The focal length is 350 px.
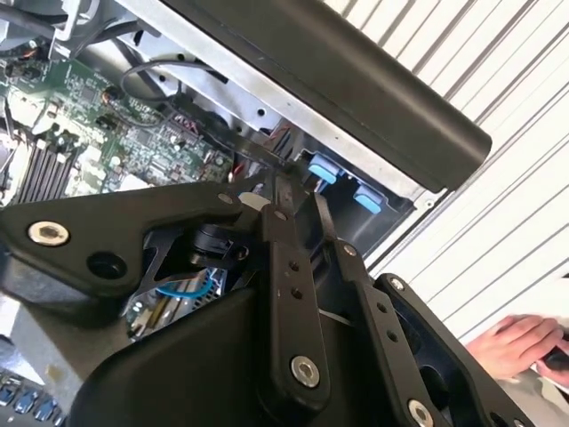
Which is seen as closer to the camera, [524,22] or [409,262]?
[524,22]

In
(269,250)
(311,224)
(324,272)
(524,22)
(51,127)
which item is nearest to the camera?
(269,250)

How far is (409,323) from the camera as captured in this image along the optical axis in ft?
0.350

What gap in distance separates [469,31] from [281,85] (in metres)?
0.218

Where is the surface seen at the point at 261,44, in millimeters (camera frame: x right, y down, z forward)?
(-9, -73, 153)

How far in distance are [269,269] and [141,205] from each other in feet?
0.120

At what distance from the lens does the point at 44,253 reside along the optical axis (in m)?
0.063

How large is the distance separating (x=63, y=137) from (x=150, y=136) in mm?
86

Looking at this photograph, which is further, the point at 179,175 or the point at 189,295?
the point at 179,175

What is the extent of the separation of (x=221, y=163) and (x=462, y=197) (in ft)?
0.805

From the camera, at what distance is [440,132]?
168 mm

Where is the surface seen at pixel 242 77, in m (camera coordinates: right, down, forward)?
(-0.019, -0.061, 0.161)

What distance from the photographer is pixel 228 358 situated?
0.227ft

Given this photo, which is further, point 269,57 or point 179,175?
point 179,175

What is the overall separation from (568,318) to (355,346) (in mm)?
663

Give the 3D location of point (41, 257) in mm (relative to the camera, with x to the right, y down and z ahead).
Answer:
(-43, 8, 63)

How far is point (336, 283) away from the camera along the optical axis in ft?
0.367

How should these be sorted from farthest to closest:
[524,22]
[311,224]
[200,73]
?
[524,22] > [200,73] > [311,224]

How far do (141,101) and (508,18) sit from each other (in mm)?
319

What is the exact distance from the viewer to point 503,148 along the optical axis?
33.0 cm

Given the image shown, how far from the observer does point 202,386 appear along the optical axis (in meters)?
0.062

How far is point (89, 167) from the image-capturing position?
13.98 inches

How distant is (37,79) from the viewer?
12.56 inches
